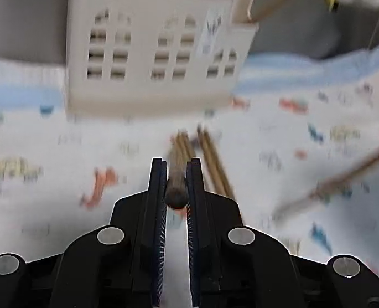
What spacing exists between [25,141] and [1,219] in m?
0.088

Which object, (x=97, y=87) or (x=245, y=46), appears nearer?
(x=97, y=87)

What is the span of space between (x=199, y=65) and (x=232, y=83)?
0.059 m

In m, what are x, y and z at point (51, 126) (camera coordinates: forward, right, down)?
(0.308, -0.132, -0.023)

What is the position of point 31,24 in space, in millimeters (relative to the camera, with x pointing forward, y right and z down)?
(316, -169, -132)

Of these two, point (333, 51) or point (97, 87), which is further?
point (333, 51)

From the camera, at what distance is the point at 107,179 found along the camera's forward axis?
0.280 m

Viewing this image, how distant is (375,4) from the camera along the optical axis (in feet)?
1.964

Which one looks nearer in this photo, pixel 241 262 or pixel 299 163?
pixel 241 262

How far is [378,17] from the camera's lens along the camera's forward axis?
59.4cm

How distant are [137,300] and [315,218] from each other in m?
0.254

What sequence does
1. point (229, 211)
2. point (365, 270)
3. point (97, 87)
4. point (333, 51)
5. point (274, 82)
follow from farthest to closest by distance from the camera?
1. point (333, 51)
2. point (274, 82)
3. point (97, 87)
4. point (229, 211)
5. point (365, 270)

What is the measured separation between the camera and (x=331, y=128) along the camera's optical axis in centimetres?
40.9

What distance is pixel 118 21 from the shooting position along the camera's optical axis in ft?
0.870

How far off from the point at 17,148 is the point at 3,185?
0.045m

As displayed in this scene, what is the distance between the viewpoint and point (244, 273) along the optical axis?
3.12 inches

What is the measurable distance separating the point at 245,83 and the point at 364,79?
0.803 ft

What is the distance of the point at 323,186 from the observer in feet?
1.054

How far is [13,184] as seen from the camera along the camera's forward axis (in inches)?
9.82

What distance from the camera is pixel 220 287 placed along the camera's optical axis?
0.075 m

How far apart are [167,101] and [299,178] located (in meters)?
0.156

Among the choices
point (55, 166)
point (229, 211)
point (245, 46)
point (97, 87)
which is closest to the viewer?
point (229, 211)

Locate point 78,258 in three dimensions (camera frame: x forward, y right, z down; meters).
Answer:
(0.076, -0.026, 0.026)
